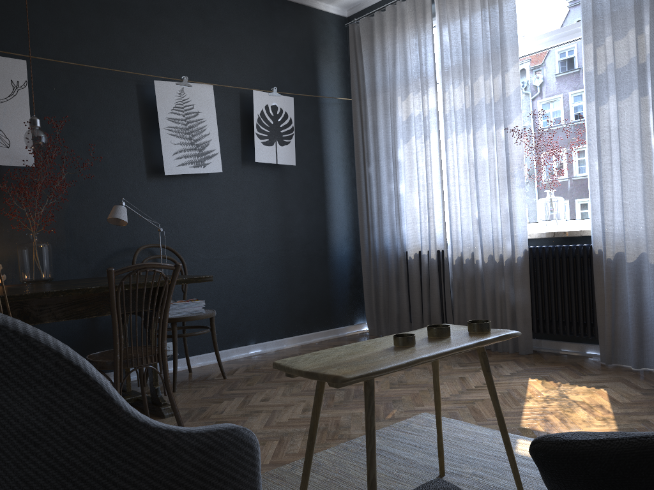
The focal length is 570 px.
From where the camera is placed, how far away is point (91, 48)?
148 inches

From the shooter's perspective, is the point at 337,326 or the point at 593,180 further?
the point at 337,326

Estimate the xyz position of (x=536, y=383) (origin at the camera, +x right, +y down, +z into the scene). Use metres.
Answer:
(1.17, 0.72, 3.17)

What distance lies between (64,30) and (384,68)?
2452 millimetres

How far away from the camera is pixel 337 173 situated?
5.17 metres

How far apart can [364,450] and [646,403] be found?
142 cm

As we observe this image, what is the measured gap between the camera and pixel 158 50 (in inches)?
160

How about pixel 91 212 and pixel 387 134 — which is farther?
pixel 387 134

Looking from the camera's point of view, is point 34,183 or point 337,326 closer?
point 34,183

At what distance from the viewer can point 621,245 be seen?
11.2 feet

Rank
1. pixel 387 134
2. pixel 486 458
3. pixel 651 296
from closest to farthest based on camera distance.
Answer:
1. pixel 486 458
2. pixel 651 296
3. pixel 387 134

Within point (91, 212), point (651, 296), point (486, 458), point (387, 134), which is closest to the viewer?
point (486, 458)

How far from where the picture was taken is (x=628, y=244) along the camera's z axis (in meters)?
3.32

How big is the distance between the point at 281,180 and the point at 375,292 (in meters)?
1.28

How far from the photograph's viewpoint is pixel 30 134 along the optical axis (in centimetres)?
289

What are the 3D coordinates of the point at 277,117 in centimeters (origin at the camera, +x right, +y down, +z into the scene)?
(-40, -111, 461)

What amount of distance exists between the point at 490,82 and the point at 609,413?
2388 mm

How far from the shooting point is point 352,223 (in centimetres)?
528

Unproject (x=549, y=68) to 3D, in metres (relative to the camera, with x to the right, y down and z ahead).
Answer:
(1.60, -1.33, 4.07)

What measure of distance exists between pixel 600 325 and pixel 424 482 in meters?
2.09

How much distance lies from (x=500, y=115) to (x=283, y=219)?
1897 millimetres

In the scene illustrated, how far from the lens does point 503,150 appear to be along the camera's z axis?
394 cm

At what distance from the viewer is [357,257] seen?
17.4ft
